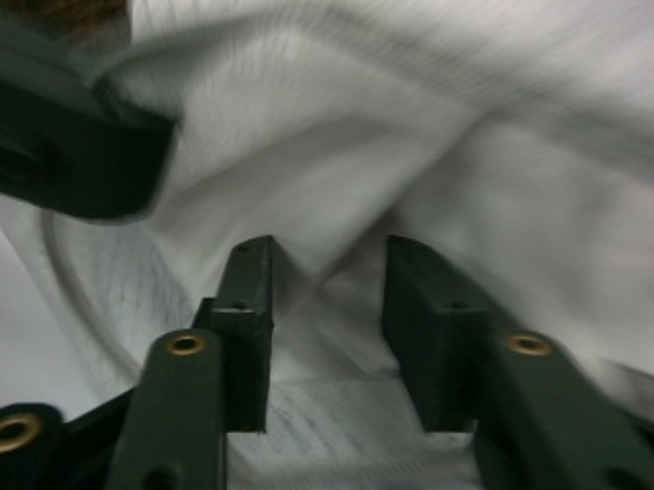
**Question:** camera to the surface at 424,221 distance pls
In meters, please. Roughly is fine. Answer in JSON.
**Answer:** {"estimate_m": 0.10}

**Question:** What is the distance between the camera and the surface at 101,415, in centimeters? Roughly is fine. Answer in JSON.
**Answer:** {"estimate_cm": 6}

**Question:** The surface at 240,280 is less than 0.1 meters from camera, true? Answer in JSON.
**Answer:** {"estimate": true}

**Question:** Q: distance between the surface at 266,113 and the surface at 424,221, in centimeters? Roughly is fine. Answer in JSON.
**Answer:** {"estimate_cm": 4}

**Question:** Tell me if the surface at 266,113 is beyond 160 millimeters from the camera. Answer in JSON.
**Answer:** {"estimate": false}

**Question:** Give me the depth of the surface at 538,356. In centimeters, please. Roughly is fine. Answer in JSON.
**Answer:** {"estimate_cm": 7}

